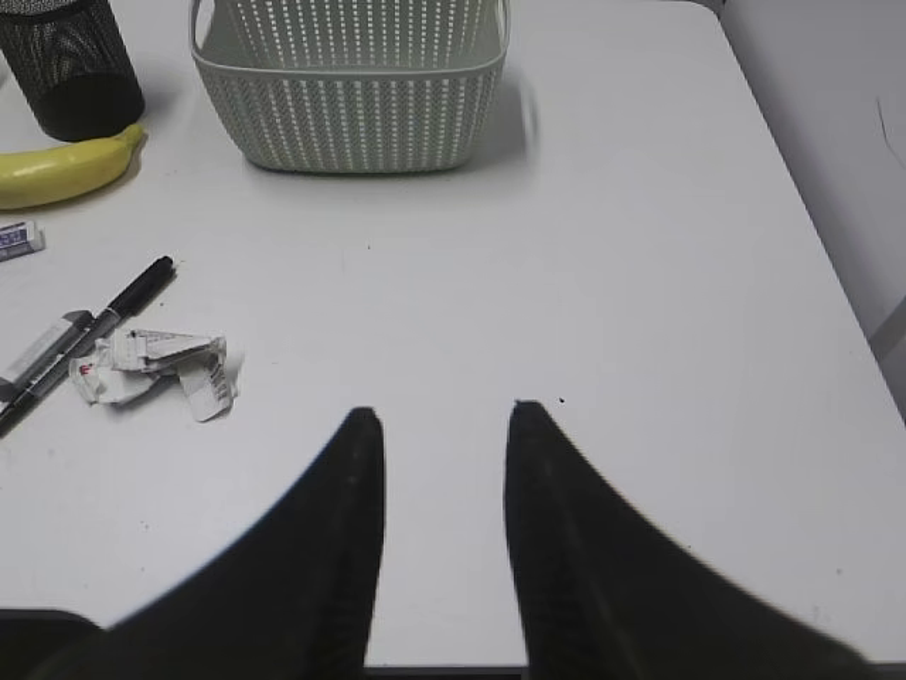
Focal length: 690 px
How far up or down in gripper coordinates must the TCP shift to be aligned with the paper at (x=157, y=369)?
Down by 104 millimetres.
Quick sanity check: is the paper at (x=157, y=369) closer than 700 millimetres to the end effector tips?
Yes.
